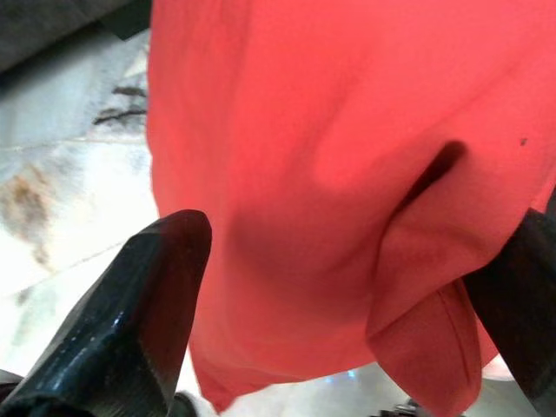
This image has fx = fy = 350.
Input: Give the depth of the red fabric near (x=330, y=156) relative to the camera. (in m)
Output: approximately 0.080 meters
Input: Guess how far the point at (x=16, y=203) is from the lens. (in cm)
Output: approximately 69.6 centimeters
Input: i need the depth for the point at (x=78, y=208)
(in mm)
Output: approximately 658 millimeters
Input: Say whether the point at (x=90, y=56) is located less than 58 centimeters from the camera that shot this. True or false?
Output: false
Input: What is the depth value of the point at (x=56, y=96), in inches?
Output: approximately 30.4 inches
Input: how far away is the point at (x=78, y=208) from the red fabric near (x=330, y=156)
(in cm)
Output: approximately 69.6 centimeters
